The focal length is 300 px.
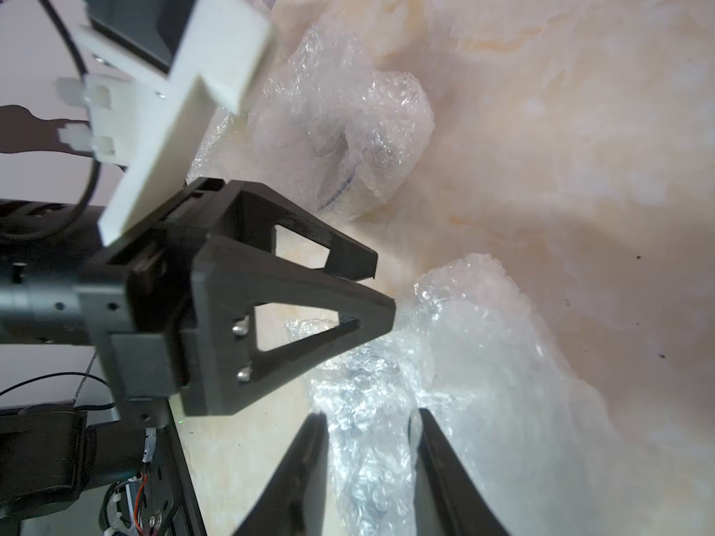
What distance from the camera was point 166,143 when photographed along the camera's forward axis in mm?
99

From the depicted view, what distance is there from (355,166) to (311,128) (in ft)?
0.18

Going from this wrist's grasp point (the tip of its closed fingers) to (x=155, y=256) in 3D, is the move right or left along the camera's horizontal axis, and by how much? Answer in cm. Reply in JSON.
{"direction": "left", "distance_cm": 7.5}

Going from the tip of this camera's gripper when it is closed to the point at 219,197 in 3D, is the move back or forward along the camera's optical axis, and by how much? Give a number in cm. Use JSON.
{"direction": "forward", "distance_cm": 4.5}

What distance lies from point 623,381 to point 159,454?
1.513 ft

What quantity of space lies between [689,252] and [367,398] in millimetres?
173

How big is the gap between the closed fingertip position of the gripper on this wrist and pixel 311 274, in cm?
5.8

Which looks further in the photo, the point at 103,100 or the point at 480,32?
the point at 480,32

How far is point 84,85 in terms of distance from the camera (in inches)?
3.99

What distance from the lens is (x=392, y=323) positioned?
0.14 meters

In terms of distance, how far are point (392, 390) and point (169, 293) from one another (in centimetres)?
10.8

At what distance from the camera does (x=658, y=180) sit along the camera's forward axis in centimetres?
15.1

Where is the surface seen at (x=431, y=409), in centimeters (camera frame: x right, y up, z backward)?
(3.5, -6.2, -14.1)

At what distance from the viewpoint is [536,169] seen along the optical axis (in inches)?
7.45

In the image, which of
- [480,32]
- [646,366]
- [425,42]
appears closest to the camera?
[646,366]

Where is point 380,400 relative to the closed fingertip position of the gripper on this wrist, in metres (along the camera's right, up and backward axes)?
(0.008, -0.016, -0.061)

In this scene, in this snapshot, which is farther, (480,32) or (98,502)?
(98,502)

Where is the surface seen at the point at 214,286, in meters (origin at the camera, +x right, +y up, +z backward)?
(-0.046, -0.005, -0.100)

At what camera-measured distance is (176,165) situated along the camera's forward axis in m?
0.11

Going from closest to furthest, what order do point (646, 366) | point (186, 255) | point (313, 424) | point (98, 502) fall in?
point (313, 424), point (186, 255), point (646, 366), point (98, 502)

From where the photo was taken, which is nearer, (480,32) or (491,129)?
(491,129)

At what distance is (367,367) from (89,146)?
145 mm

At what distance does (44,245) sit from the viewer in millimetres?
119

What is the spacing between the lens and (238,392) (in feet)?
0.40

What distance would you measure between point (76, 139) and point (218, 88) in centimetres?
5.8

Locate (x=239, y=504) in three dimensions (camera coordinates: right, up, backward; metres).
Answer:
(-0.108, -0.203, -0.287)

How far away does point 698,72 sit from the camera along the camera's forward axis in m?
0.15
